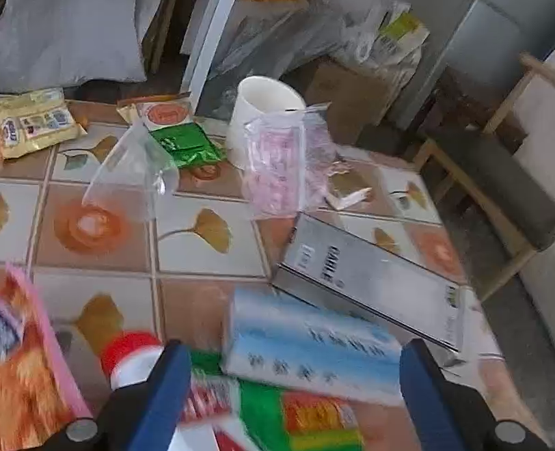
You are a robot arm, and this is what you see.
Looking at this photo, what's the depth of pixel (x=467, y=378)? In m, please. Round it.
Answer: 0.36
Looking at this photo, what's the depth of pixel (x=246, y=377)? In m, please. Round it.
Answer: 0.25
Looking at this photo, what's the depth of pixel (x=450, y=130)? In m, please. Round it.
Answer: 1.02
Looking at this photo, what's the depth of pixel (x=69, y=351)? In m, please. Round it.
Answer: 0.24
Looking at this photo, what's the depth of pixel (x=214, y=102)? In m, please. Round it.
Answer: 1.21
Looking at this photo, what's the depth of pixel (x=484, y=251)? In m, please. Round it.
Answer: 1.46
